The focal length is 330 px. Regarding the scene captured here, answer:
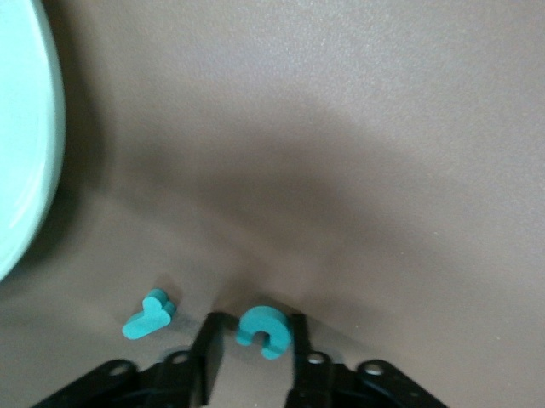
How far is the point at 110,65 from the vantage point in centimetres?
12.3

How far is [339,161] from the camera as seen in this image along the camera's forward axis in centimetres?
13.2

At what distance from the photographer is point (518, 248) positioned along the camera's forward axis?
0.14 meters

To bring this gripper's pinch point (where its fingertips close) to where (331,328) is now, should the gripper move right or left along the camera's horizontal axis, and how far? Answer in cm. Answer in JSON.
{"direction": "right", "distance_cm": 3.7}

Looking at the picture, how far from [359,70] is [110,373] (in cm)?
13.5

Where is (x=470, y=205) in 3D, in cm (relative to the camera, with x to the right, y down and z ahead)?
(8.0, -0.1, 13.4)

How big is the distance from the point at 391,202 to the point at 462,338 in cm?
7.8

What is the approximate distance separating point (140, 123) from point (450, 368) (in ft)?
0.59

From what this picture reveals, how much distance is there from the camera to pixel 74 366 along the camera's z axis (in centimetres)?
16.9

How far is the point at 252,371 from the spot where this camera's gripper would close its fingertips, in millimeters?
21

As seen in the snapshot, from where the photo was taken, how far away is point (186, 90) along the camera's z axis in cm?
12.6

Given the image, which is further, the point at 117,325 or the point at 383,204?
the point at 117,325

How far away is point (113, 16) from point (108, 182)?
0.06 m

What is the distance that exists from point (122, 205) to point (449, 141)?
0.14 m

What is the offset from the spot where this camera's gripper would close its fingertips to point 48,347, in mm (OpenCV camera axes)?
(-104, 9, 2)

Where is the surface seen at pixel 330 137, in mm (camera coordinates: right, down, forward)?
(22, -28, 129)

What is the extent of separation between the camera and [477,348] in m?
0.15

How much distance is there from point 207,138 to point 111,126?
0.125 ft

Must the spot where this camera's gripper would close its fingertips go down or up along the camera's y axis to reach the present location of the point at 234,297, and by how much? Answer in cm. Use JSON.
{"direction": "up", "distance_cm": 2.1}

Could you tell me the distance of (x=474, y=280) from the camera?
14.4cm

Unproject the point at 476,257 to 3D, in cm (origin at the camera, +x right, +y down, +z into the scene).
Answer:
(8.7, 2.1, 14.1)

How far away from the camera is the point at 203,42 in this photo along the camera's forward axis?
12.0 cm

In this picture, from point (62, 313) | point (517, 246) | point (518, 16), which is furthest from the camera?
point (62, 313)

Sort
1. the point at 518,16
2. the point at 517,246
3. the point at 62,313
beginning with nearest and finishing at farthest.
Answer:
1. the point at 518,16
2. the point at 517,246
3. the point at 62,313

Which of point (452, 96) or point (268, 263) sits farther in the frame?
point (268, 263)

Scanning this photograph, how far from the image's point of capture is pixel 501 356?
0.16m
